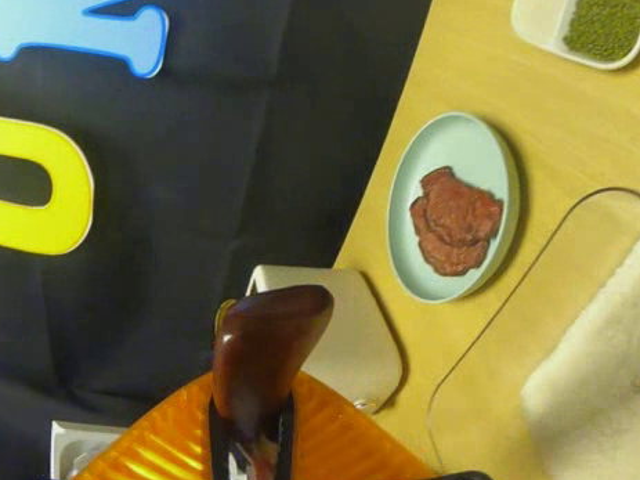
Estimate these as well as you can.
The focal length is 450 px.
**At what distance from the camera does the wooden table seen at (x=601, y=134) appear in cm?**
28.0

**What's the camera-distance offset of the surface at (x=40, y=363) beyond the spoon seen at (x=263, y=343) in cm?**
83.9

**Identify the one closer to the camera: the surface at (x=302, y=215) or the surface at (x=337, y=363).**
surface at (x=337, y=363)

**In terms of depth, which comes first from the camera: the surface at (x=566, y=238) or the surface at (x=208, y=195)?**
surface at (x=566, y=238)

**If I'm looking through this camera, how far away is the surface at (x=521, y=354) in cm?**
34.5

